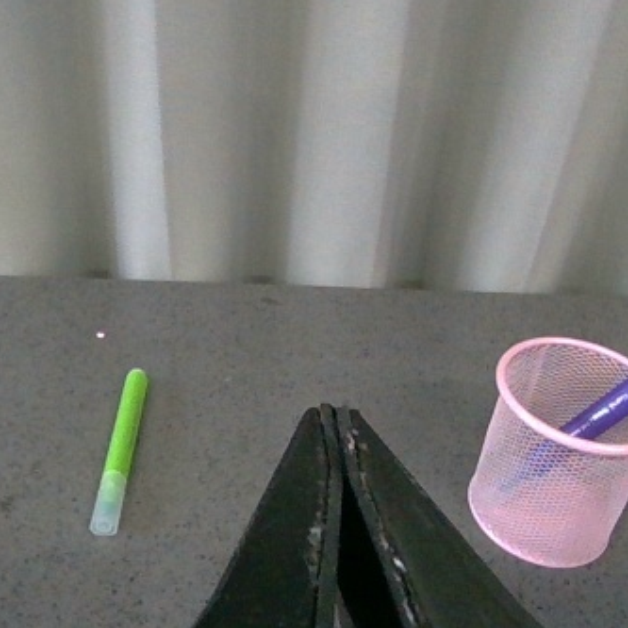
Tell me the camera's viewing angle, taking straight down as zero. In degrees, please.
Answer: 57 deg
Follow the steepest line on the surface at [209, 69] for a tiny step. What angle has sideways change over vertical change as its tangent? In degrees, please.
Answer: 4 deg
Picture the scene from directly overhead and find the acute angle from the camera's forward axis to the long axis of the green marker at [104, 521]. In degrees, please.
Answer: 5 deg
